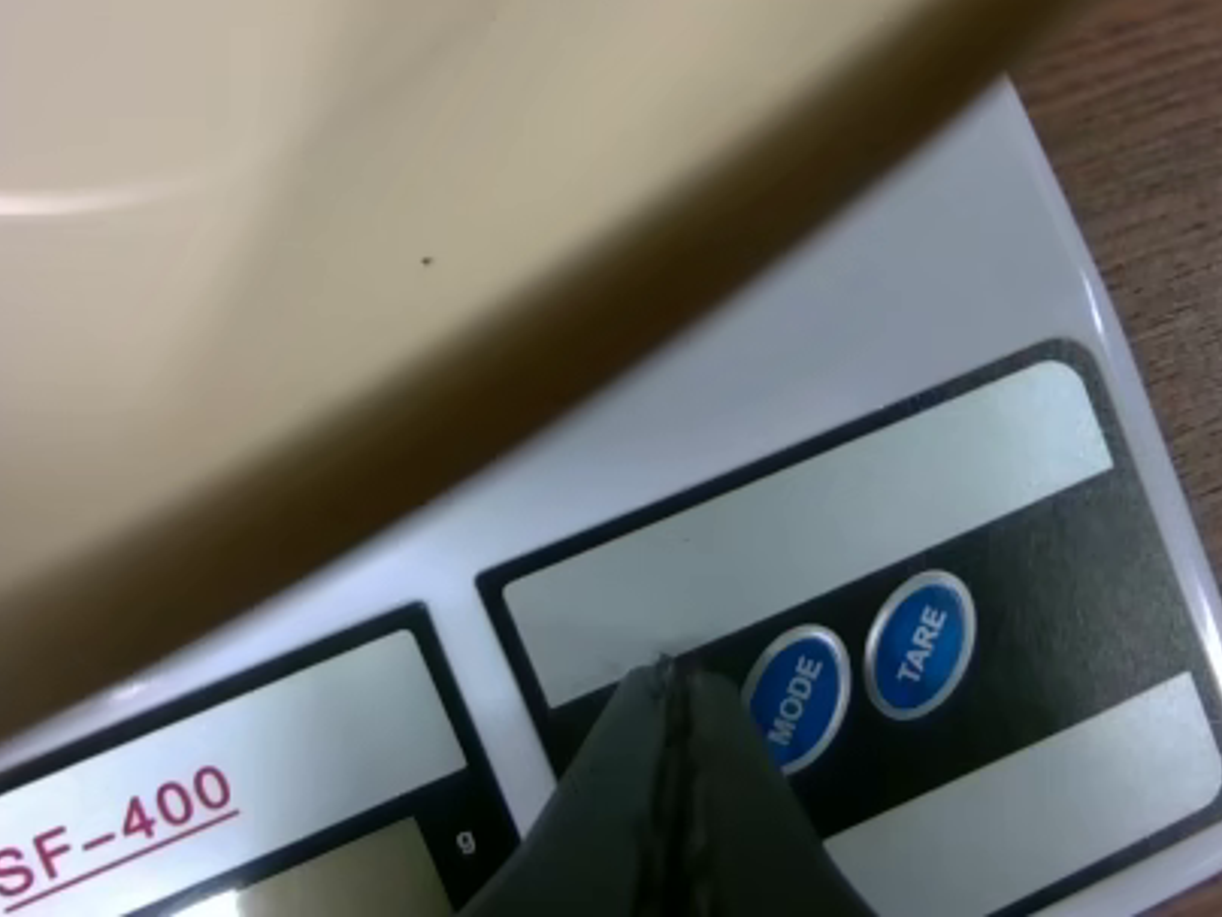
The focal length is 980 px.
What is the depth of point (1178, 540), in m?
0.11
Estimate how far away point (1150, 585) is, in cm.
10.5
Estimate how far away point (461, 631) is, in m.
0.10
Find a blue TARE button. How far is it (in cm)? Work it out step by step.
Location: (921, 646)
Endpoints: (921, 573), (921, 715)
Apparent size = 715 − 573 = 142 px
Physical size ≈ 1.5 cm
Depth = focal length × physical size / apparent size = 980 × 1.5 / 142 = 10.4 cm
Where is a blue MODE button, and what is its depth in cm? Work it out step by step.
Location: (800, 694)
Endpoints: (777, 641), (831, 743)
Apparent size = √((831 − 777)² + (743 − 641)²) = 115 px
Physical size ≈ 1.2 cm
Depth = focal length × physical size / apparent size = 980 × 1.2 / 115 = 10.2 cm
